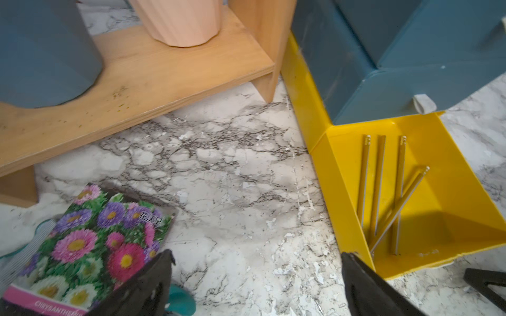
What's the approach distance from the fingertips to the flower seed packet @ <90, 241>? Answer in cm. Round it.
7 cm
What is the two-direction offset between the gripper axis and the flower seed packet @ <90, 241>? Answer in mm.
left 180 mm; down 72 mm
